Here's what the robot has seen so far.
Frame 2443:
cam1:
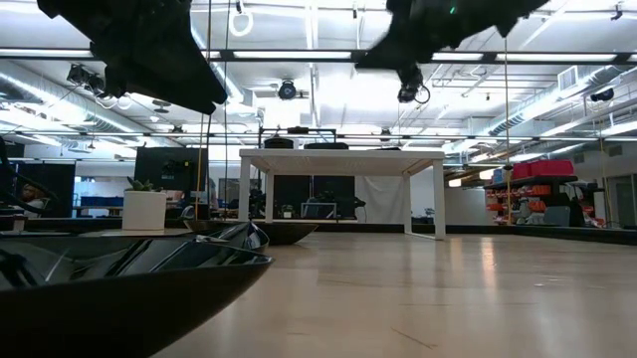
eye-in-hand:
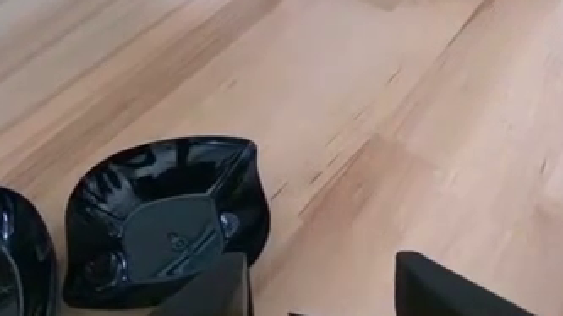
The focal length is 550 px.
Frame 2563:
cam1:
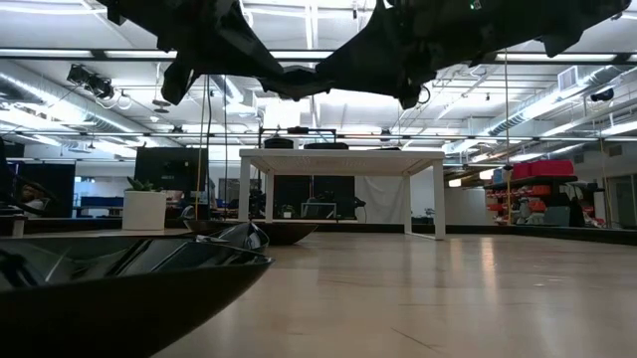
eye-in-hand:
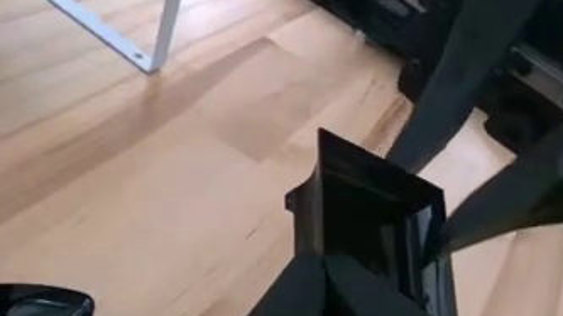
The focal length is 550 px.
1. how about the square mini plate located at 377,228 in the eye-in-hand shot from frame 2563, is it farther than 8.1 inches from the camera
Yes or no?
No.
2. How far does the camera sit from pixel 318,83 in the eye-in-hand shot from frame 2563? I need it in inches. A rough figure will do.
20
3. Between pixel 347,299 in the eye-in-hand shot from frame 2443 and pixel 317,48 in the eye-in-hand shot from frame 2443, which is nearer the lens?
pixel 347,299 in the eye-in-hand shot from frame 2443
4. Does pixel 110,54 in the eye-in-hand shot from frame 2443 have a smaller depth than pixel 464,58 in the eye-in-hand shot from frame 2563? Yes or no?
No.
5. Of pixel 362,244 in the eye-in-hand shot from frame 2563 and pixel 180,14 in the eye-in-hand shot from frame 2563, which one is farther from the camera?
pixel 180,14 in the eye-in-hand shot from frame 2563
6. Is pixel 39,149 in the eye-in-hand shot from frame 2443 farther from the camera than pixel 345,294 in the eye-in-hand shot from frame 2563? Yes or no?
Yes.
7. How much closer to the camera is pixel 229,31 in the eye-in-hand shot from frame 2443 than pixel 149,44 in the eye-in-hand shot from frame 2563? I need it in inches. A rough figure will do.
3
